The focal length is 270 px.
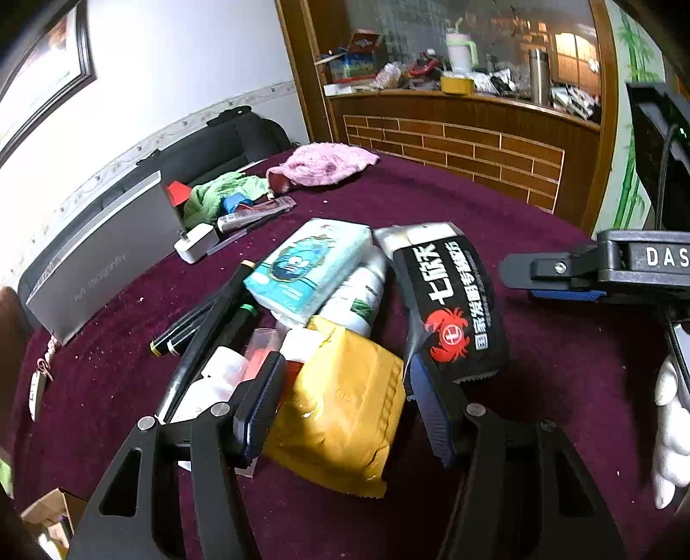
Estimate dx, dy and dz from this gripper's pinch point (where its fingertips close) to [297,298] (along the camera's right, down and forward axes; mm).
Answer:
(-26, -31, 11)

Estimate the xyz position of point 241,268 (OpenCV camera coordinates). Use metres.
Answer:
(-0.082, -0.019, 0.198)

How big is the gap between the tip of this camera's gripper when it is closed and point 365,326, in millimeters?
24

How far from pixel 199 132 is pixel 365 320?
4.775 feet

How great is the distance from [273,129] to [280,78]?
1.485 feet

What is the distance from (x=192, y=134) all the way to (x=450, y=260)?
1.482m

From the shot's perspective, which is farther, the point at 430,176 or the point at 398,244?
the point at 430,176

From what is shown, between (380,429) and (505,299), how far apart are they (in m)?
0.132

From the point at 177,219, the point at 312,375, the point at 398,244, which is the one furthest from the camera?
the point at 177,219

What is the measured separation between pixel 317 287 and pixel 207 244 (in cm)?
20.5

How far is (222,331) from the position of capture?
175 millimetres

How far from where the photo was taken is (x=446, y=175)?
0.307m

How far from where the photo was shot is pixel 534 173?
0.574 metres

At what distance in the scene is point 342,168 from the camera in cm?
33.3

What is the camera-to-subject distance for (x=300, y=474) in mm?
92

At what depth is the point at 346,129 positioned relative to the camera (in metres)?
1.076

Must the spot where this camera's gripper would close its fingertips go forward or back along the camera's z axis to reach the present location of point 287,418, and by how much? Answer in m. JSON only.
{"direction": "back", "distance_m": 0.032}

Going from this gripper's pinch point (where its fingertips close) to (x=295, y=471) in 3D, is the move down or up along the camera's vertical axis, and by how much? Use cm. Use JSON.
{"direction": "down", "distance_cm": 4.2}

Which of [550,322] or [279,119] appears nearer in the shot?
[550,322]

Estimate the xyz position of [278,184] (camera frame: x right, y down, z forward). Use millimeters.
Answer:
(-92, -147, 332)

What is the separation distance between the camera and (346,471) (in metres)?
0.091

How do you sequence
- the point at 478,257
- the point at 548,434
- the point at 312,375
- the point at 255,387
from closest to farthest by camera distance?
the point at 548,434 < the point at 255,387 < the point at 312,375 < the point at 478,257

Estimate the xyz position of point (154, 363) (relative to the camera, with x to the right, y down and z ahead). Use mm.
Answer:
(-166, 62, 179)

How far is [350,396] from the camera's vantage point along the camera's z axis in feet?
0.343

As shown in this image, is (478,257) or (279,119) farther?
(279,119)

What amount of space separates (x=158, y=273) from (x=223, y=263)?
0.352ft

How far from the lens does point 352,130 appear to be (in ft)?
3.445
